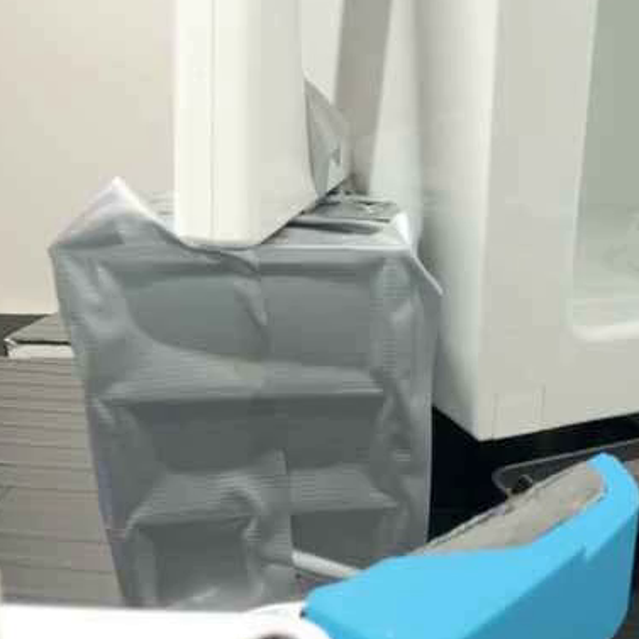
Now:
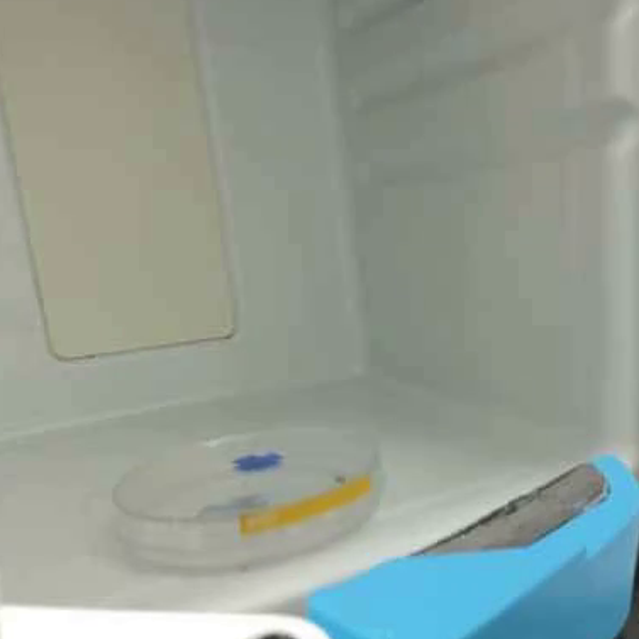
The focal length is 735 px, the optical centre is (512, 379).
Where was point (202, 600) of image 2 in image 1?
out of view
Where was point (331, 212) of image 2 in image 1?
out of view
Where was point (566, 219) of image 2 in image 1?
out of view
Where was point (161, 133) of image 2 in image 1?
out of view
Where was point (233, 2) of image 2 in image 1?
out of view
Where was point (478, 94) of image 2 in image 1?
out of view
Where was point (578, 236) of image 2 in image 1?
out of view
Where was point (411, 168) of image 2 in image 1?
out of view
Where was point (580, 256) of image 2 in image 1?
out of view
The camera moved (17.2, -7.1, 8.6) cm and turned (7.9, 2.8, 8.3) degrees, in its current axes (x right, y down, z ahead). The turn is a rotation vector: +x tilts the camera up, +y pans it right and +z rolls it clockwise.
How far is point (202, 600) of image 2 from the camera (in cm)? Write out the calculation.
Match in image 1: out of view, so can't triangulate
Estimated depth ≈ 23.6 cm
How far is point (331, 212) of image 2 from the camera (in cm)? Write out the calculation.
Match in image 1: out of view, so can't triangulate
Estimated depth ≈ 48.0 cm
